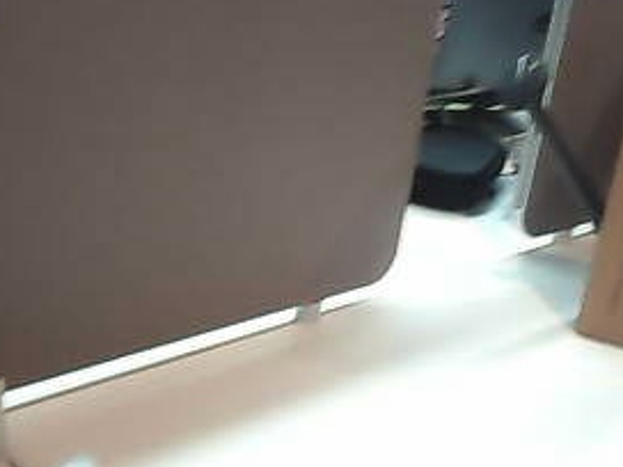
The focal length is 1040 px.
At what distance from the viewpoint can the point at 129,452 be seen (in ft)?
2.23

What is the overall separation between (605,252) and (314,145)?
0.29m

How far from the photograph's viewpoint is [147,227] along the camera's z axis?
2.359 feet

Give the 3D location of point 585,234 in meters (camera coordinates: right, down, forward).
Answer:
(0.316, 0.001, 1.212)

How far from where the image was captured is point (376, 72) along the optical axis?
0.83 m

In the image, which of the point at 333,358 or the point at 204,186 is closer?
the point at 204,186

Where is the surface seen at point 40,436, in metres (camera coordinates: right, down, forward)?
(-0.180, 0.134, 0.685)

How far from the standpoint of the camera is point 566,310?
1.00 m

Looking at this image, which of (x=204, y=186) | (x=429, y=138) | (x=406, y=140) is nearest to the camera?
(x=204, y=186)

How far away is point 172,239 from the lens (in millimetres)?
739

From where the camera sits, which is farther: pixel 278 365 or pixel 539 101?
pixel 539 101

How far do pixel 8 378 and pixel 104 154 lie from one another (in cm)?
16.2

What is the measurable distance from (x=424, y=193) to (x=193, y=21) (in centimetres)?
60.5

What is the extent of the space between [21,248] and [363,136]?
1.024 feet

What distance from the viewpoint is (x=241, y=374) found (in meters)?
0.80

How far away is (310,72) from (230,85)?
0.08 m

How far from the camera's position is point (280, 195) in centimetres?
80.3

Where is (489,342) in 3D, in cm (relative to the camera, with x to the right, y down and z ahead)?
(15.4, 9.5, 90.8)

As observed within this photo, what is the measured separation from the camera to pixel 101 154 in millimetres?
667

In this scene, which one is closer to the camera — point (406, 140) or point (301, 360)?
point (301, 360)

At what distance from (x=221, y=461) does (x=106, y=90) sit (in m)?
0.25

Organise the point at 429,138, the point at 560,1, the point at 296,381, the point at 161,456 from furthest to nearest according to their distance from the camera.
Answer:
1. the point at 429,138
2. the point at 560,1
3. the point at 296,381
4. the point at 161,456

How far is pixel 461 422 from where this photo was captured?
2.537ft
